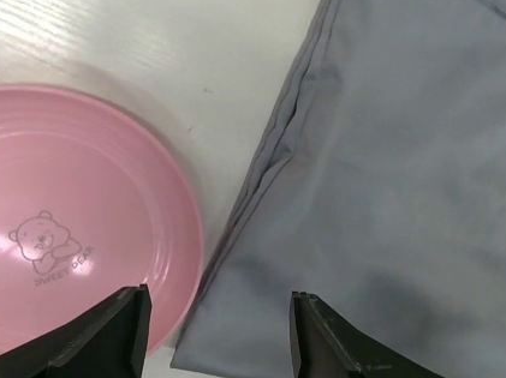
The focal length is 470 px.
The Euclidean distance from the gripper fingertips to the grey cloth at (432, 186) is 26.7 cm.
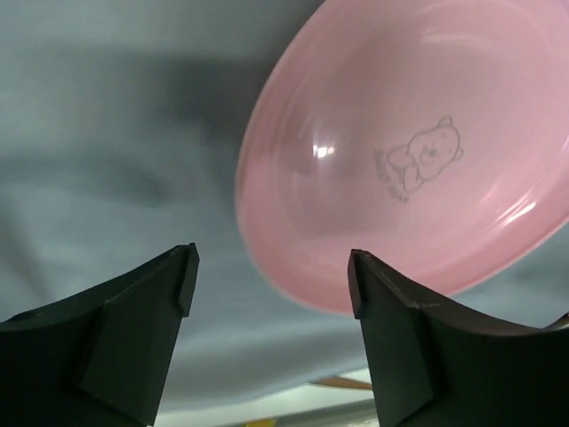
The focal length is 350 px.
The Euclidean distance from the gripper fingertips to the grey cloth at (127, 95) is 8.3 cm.
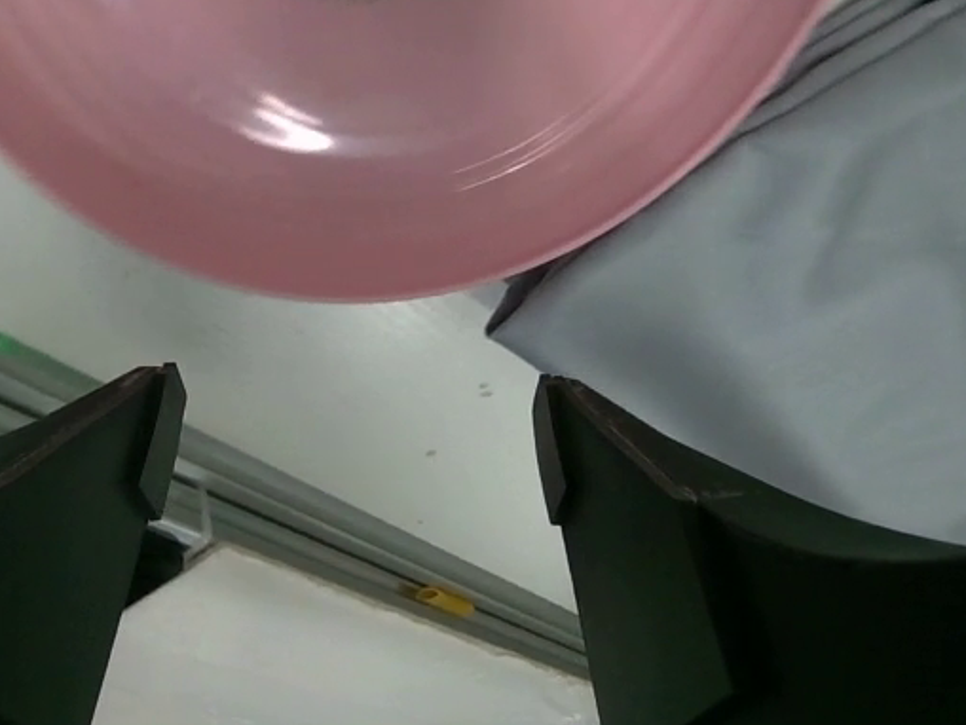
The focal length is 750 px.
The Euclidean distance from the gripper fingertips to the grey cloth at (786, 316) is 20.2 cm.
